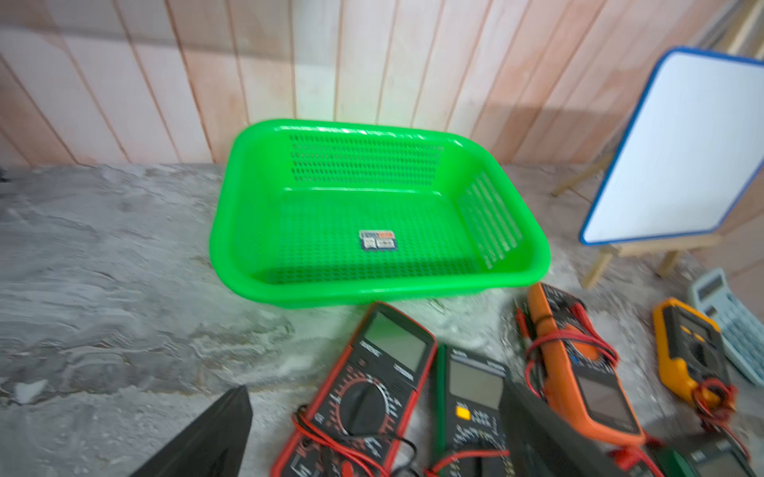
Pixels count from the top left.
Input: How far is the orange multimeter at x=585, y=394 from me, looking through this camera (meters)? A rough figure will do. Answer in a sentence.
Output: The orange multimeter at x=585, y=394 is at a depth of 0.27 m.
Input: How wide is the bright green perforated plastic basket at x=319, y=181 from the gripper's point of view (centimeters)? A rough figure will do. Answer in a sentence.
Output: Edge to edge, the bright green perforated plastic basket at x=319, y=181 spans 37 cm.
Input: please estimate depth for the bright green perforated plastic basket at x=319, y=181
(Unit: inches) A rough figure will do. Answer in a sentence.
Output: Along the camera's viewing axis, the bright green perforated plastic basket at x=319, y=181 is 17 in out.
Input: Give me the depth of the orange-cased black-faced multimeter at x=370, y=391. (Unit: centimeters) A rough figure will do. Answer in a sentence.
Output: The distance from the camera to the orange-cased black-faced multimeter at x=370, y=391 is 25 cm.
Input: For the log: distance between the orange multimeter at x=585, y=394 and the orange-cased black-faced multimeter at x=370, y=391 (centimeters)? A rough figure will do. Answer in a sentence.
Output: The vector from the orange multimeter at x=585, y=394 to the orange-cased black-faced multimeter at x=370, y=391 has a length of 22 cm.
